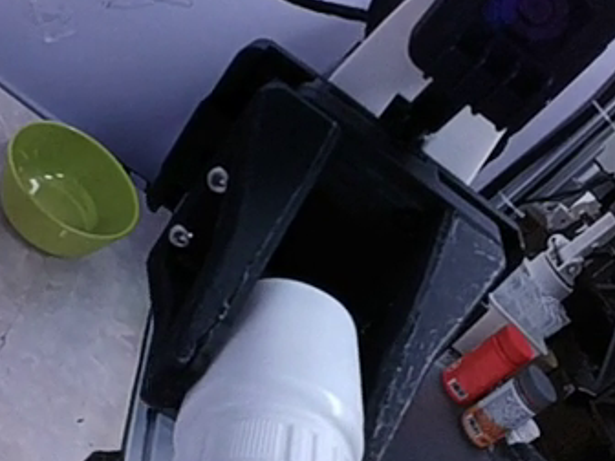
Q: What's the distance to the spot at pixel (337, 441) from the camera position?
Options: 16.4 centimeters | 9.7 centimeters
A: 9.7 centimeters
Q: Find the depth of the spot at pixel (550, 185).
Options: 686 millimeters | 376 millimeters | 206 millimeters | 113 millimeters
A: 686 millimeters
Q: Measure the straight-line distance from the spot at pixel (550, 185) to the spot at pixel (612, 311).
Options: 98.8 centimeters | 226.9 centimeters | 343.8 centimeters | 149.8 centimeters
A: 343.8 centimeters
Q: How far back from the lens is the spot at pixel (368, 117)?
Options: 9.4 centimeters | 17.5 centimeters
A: 17.5 centimeters
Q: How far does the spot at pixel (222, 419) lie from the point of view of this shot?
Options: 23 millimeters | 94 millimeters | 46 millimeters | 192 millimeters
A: 94 millimeters
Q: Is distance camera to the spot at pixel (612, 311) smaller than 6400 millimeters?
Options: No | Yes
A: Yes
